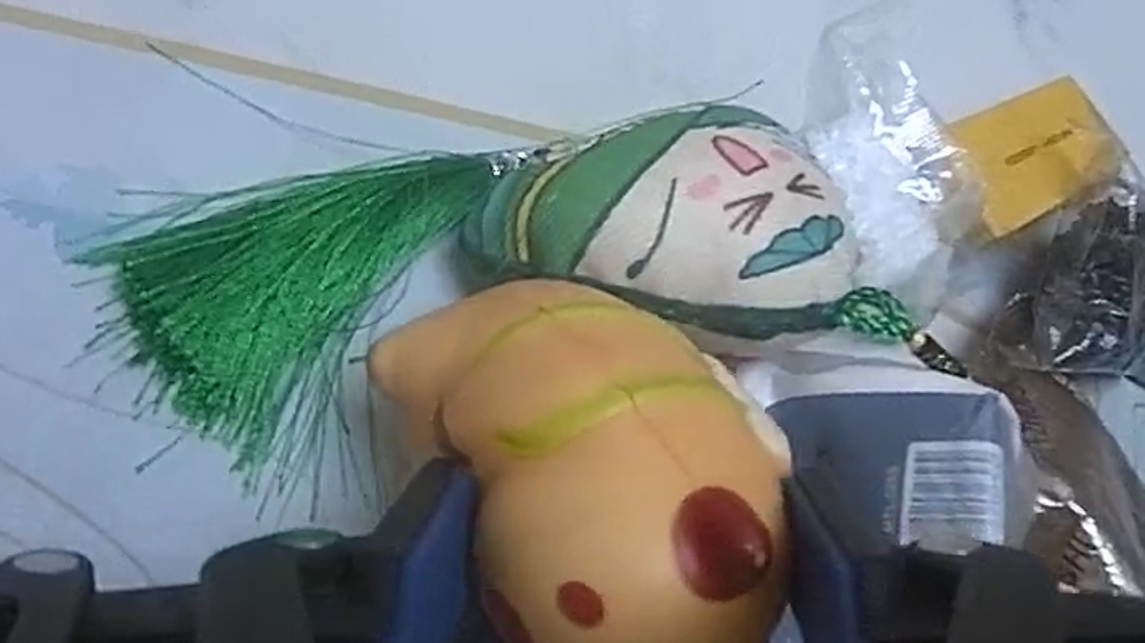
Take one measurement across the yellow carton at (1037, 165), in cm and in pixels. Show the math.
Physical size ≈ 3.1 cm
Endpoints: (1010, 98), (1056, 210)
Size in pixels = √((1056 - 1010)² + (210 - 98)²) = 121 px
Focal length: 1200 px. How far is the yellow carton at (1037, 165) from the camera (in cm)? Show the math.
Distance from the camera = focal length × physical size / size in pixels = 1200 × 3.1 / 121 = 30.7 cm
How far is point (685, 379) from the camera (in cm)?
15.3
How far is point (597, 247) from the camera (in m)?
0.208
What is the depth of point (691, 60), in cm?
28.7
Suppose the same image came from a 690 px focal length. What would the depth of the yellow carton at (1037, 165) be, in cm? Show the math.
Distance from the camera = focal length × physical size / size in pixels = 690 × 3.1 / 121 = 17.7 cm
